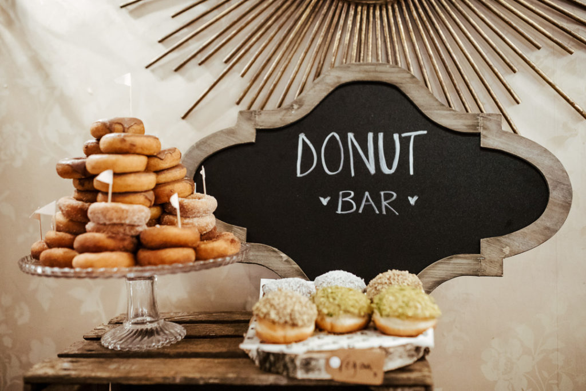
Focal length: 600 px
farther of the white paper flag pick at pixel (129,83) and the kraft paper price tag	The white paper flag pick.
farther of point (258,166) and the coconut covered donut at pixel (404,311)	Point (258,166).
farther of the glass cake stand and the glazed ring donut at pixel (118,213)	The glass cake stand.
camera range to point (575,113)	40.4 inches.
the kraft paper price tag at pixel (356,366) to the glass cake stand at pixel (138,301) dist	13.9 inches.
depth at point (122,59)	43.3 inches.
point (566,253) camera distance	40.9 inches.
